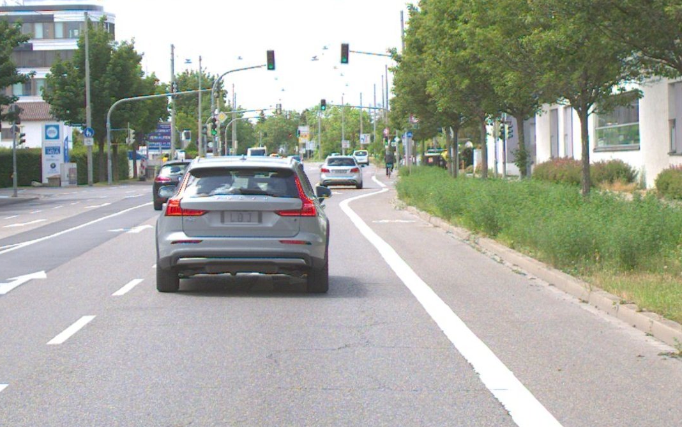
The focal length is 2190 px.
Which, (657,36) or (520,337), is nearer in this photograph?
(520,337)

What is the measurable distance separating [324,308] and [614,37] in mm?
8583

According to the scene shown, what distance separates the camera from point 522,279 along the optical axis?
25.3m

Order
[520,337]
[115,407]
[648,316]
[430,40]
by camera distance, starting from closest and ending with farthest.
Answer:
[115,407], [520,337], [648,316], [430,40]

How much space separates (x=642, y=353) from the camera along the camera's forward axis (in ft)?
53.9

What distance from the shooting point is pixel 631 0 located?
27.1 meters

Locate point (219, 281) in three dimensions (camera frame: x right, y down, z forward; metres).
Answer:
(-1.36, 0.75, 24.50)

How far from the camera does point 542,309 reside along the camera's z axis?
2073 centimetres

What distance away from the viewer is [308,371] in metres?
15.0

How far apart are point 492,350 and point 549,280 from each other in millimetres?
8575

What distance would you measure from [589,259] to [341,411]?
13.9 meters

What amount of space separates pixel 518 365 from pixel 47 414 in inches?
164

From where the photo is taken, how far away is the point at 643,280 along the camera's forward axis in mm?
21535

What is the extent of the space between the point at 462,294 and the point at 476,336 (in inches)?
210

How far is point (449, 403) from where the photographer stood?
43.2 ft

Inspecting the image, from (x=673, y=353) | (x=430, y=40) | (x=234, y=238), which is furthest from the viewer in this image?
(x=430, y=40)

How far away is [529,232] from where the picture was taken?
32786 mm

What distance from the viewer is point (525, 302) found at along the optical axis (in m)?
21.6

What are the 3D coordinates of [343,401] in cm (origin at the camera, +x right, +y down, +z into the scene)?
(1, 112, 1319)

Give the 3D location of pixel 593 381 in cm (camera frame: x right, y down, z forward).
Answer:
(166, 110, 1442)

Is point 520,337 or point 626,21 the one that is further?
point 626,21

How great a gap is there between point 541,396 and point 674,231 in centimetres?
1411
